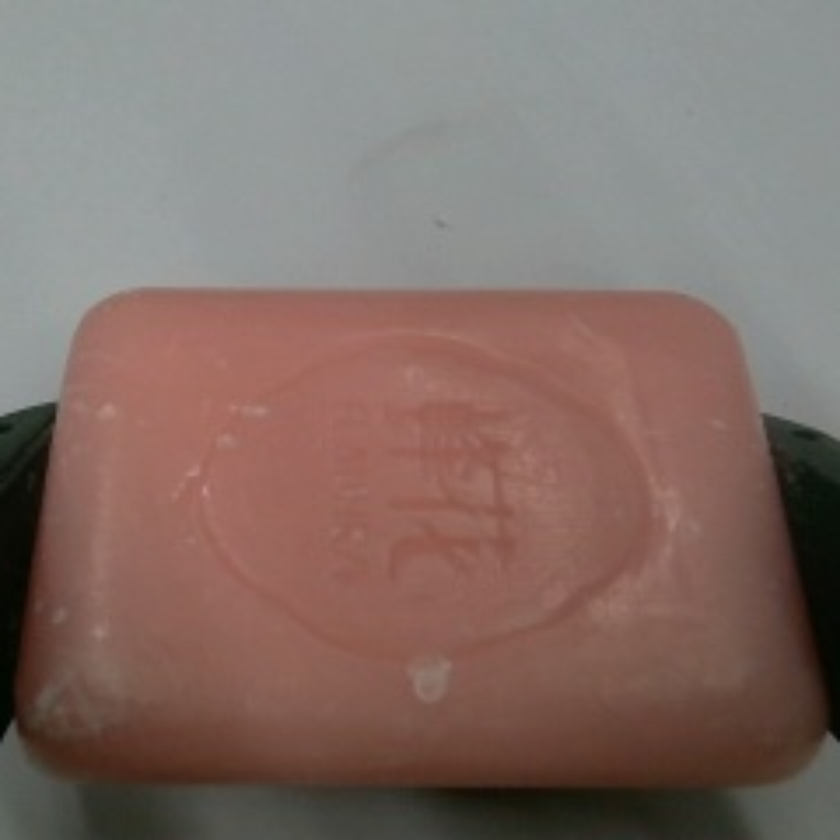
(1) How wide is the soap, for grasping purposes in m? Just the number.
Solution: 0.049
